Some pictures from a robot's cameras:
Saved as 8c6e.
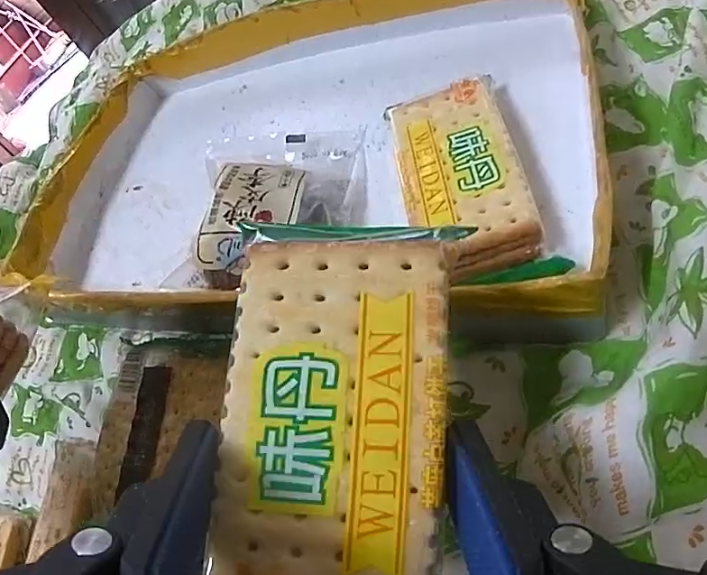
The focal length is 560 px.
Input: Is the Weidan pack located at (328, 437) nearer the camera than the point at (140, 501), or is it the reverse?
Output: the point at (140, 501)
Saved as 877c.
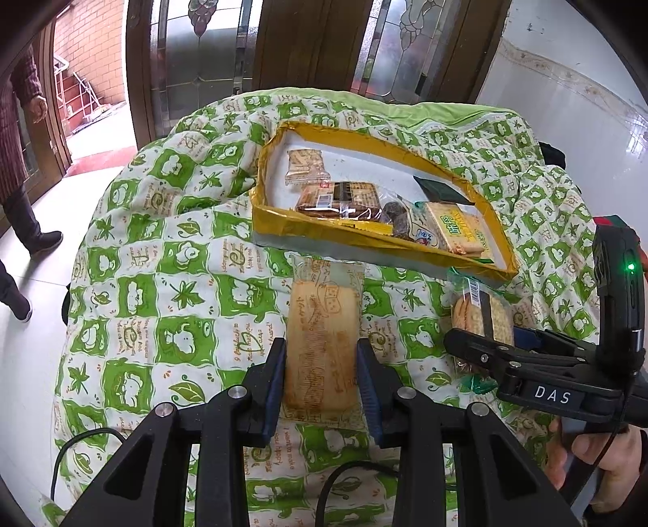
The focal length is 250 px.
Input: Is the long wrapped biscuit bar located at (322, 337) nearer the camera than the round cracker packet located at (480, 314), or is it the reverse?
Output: the long wrapped biscuit bar
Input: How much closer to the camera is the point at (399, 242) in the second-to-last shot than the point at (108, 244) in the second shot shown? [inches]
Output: 1.9 inches
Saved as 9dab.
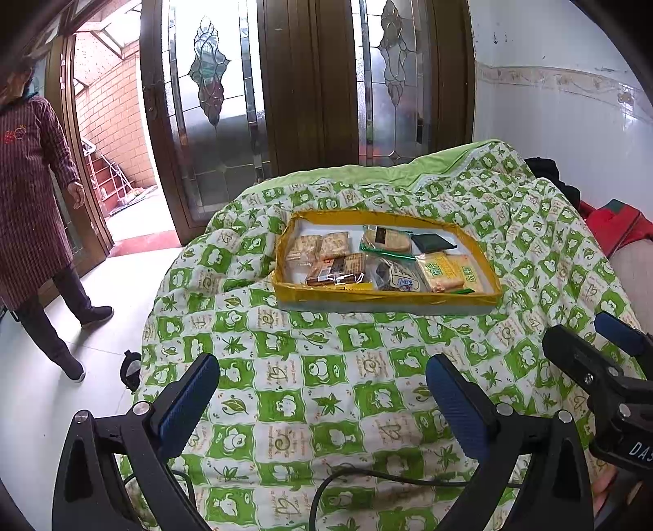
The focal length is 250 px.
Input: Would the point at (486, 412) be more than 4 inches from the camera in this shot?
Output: nope
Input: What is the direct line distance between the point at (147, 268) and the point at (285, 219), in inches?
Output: 48.8 inches
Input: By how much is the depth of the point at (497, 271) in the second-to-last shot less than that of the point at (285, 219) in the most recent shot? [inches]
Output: 8.0 inches
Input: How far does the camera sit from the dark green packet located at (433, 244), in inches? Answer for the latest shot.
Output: 13.9 inches
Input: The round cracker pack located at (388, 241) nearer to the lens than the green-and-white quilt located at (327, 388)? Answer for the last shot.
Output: nope
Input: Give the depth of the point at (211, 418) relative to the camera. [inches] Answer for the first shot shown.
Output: 7.5 inches
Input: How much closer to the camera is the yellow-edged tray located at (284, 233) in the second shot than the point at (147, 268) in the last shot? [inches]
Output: 40.1 inches
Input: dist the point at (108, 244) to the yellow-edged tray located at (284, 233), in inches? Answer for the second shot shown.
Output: 6.9 inches
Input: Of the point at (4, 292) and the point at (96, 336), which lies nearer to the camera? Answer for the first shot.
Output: the point at (4, 292)
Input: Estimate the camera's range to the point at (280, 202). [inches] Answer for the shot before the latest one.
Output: 9.3 inches
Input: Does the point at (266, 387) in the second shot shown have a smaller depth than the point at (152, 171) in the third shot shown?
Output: yep
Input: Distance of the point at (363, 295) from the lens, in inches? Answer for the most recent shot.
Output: 10.3 inches
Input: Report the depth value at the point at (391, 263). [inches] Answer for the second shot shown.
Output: 8.4 inches
